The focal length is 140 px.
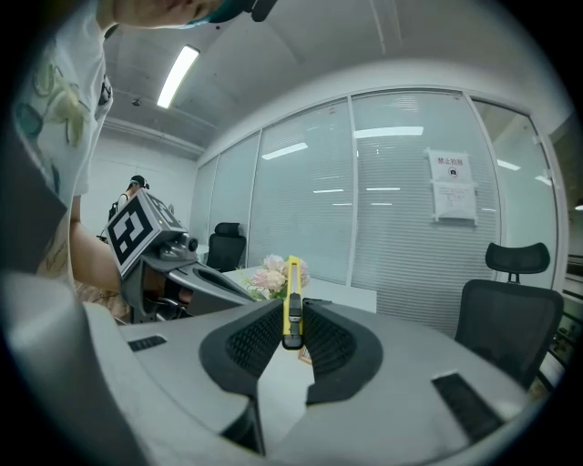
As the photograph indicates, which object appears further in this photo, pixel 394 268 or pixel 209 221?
pixel 209 221

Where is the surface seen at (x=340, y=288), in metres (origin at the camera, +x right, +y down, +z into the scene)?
(0.332, 0.394, 0.864)

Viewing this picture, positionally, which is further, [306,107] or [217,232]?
[217,232]

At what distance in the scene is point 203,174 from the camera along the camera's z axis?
2.733 metres

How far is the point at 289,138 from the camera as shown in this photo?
51.95 inches

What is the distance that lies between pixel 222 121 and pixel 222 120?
0.090ft

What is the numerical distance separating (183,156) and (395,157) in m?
4.442

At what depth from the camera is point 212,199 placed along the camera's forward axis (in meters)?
2.282

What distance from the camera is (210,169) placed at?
2.489 meters

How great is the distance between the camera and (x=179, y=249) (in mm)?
135

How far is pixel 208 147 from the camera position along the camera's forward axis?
9.100ft

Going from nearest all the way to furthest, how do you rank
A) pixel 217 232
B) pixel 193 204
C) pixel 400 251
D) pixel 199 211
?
pixel 400 251, pixel 217 232, pixel 199 211, pixel 193 204

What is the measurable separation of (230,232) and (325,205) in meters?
1.182

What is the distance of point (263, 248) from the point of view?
1.440 m

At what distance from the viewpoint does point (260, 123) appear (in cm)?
163.3

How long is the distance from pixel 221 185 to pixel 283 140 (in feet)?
4.383

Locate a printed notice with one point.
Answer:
[453, 187]

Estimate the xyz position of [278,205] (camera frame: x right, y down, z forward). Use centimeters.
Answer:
(-13.1, -25.8, 134.8)
